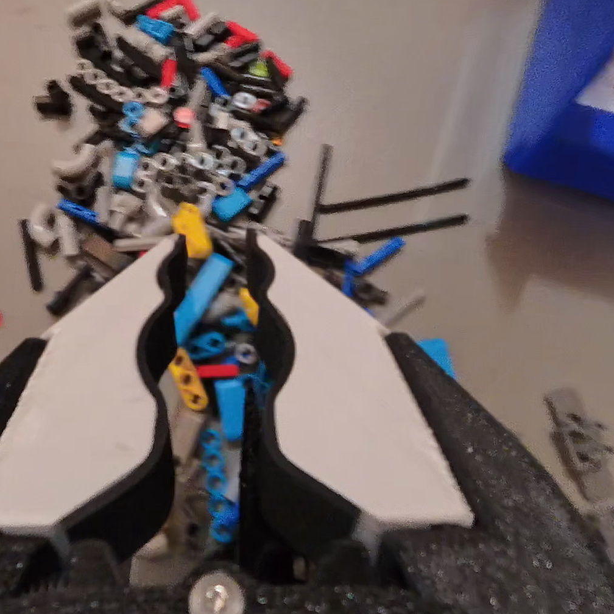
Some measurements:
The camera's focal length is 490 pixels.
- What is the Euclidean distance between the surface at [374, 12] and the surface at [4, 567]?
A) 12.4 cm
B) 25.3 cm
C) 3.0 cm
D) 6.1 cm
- B
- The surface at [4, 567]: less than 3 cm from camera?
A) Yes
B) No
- B
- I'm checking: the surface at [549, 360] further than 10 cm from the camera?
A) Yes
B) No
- A
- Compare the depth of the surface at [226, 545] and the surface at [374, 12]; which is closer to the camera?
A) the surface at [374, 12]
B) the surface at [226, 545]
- B
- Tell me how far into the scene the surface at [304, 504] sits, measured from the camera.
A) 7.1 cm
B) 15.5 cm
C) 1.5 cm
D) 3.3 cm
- A
